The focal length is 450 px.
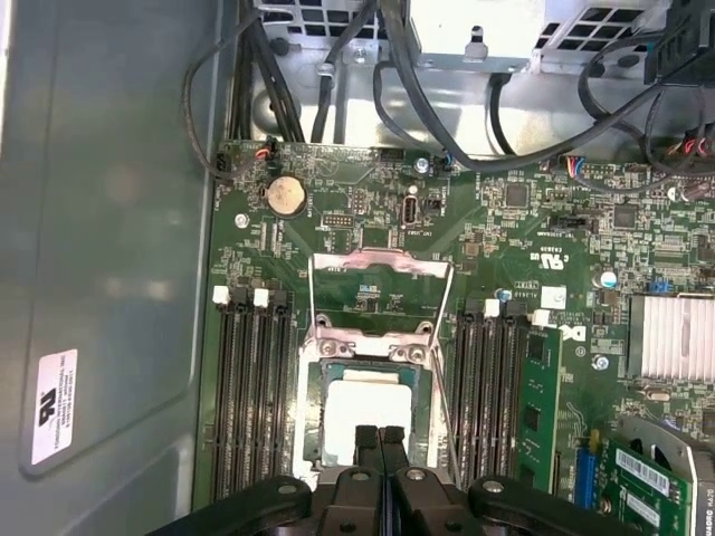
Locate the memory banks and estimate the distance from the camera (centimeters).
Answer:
(256, 391), 23.4 centimeters

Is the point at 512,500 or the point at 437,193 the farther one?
the point at 437,193

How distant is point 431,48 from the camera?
0.516ft

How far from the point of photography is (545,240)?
0.771 feet

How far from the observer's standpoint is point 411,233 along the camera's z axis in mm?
236

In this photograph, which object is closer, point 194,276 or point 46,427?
point 46,427

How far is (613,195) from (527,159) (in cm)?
5.3

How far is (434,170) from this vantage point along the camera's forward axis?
0.237m

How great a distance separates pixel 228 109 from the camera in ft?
0.829

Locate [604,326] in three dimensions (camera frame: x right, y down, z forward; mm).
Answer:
(132, 28, 233)

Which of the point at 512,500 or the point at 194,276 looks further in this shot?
the point at 194,276

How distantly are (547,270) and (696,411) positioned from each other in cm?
10.7

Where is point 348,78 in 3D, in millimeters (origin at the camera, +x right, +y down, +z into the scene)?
(-4, -112, 254)

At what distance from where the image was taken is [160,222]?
18.3 cm

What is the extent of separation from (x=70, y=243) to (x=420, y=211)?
163 mm

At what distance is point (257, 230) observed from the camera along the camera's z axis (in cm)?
23.8

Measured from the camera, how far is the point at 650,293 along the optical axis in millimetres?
231

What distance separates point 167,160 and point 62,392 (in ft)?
0.327

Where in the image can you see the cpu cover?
(378, 258)
